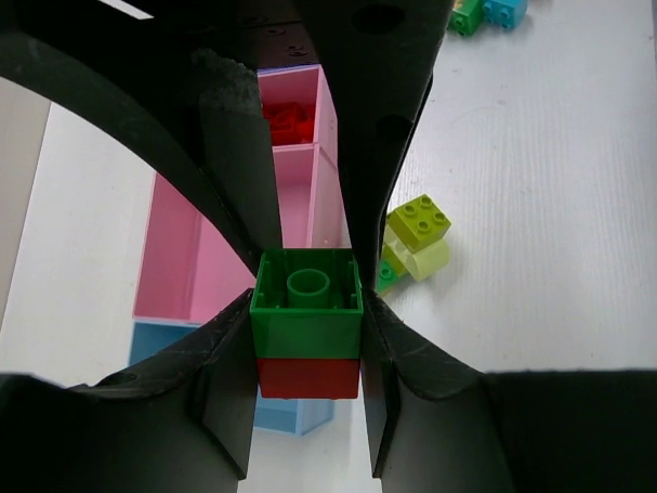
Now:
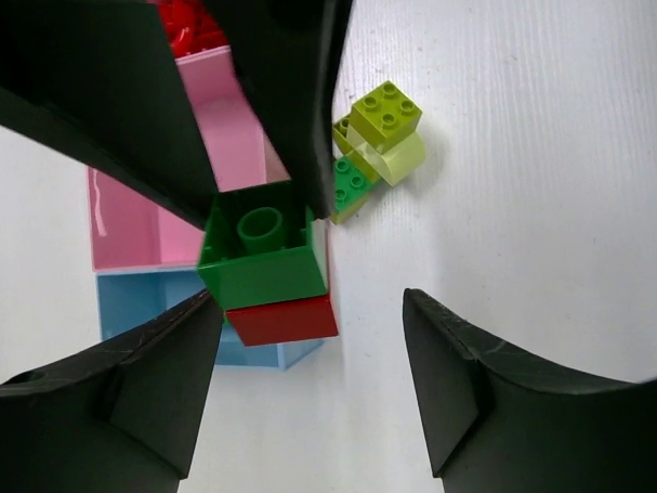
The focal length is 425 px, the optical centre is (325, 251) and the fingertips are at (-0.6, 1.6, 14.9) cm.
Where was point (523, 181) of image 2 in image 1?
[530, 294]
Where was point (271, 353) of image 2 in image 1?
[290, 421]
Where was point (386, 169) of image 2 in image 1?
[415, 266]
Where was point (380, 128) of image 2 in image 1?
[415, 232]
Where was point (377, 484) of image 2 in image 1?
out of view
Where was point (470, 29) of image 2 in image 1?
[494, 162]
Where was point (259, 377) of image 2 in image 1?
[277, 442]
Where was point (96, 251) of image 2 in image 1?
[138, 300]
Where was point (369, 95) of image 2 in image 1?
[409, 204]
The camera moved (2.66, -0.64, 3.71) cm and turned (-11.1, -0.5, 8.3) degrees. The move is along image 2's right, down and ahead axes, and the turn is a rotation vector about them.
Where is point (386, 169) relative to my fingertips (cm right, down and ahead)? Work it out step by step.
In image 1: (415, 266)
Lens distortion: small
Corrected for the turn = (415, 266) rotated by (11.1, 0.5, -8.3) degrees = (415, 170)
Parallax in x = 415 - 386 = 29 px
Pixels from centre = 415 - 325 = 90 px
Depth = (focal length × move right - pixels from centre × move ahead) / parallax = (425 × 2.66 - 90 × 3.71) / 29 = (1130.5 - 333.9) / 29 = 796.6 / 29 = 27.5 cm
Right of the camera = (x - centre x) × depth / focal length = (386 - 325) × 27.5 / 425 = 3.9 cm
Down from the camera = (y - centre y) × depth / focal length = (169 - 251) × 27.5 / 425 = -5.3 cm
Offset = (right, down, depth) - fingertips = (3.9, -5.3, 27.5) - (-0.6, 1.6, 14.9) = (4.5, -6.9, 12.6) cm
Is that point where the fingertips would close? no
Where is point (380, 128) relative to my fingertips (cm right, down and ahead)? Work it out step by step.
In image 1: (415, 232)
Lens distortion: small
Corrected for the turn = (415, 232) rotated by (11.1, 0.5, -8.3) degrees = (412, 134)
Parallax in x = 412 - 380 = 32 px
Pixels from centre = 412 - 325 = 87 px
Depth = (focal length × move right - pixels from centre × move ahead) / parallax = (425 × 2.66 - 87 × 3.71) / 32 = (1130.5 - 322.77) / 32 = 807.73 / 32 = 25.2 cm
Right of the camera = (x - centre x) × depth / focal length = (380 - 325) × 25.2 / 425 = 3.3 cm
Down from the camera = (y - centre y) × depth / focal length = (128 - 251) × 25.2 / 425 = -7.3 cm
Offset = (right, down, depth) - fingertips = (3.3, -7.3, 25.2) - (-0.6, 1.6, 14.9) = (3.9, -8.9, 10.3) cm
Is that point where the fingertips would close? no
